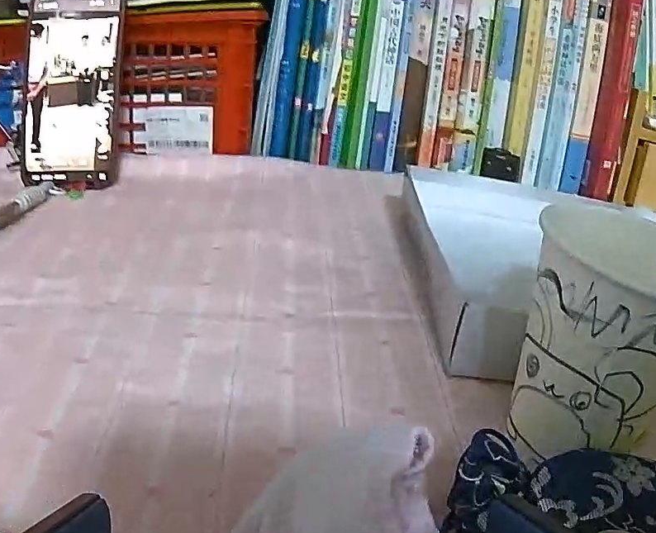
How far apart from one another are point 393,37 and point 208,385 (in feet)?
1.374

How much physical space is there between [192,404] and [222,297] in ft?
0.287

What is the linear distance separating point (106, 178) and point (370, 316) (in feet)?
0.867

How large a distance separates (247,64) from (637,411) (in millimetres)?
417

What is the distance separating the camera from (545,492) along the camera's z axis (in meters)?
0.166

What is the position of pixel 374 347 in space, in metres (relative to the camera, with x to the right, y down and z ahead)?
(0.022, 0.037, 0.282)

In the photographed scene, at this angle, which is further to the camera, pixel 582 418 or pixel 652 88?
pixel 652 88

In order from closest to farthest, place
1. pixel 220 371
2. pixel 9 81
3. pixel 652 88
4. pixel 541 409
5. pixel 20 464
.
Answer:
pixel 20 464 → pixel 541 409 → pixel 220 371 → pixel 9 81 → pixel 652 88

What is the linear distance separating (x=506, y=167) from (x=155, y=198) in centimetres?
36.0

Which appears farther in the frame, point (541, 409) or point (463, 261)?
point (463, 261)

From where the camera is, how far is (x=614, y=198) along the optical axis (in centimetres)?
59.5

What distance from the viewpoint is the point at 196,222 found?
1.301ft

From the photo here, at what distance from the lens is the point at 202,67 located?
49.9 centimetres

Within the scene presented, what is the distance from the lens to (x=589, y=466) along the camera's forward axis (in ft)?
0.573

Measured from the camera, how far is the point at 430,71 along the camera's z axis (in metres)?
0.565

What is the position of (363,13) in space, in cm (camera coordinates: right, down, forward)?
(3.4, -23.5, 53.9)

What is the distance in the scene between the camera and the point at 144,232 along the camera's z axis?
1.231ft

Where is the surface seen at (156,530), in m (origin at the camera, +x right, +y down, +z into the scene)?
(-0.053, 0.080, 0.171)

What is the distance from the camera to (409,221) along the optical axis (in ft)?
1.351

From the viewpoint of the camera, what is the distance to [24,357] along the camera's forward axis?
0.243m

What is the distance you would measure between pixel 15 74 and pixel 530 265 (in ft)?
1.458

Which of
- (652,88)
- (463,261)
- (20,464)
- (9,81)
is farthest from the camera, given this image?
(652,88)
